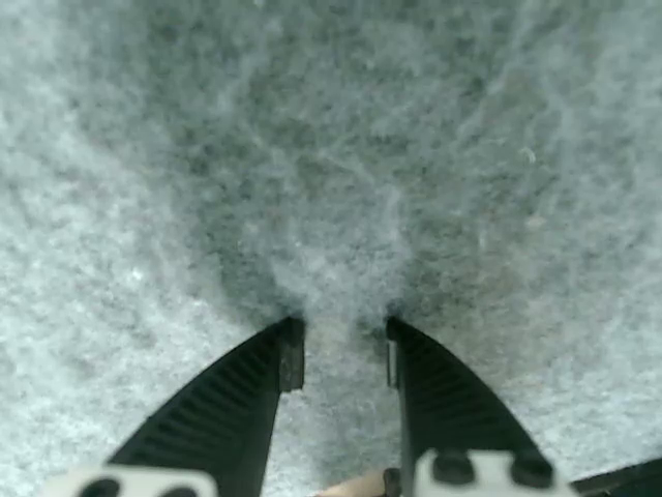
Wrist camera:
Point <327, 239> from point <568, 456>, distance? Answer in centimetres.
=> 15.2 cm
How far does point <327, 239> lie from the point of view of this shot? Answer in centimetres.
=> 12.2 cm
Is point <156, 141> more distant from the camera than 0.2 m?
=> nope
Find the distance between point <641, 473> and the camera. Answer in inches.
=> 8.0 in
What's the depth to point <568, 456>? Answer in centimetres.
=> 19.5 cm
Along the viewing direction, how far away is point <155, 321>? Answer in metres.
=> 0.136 m
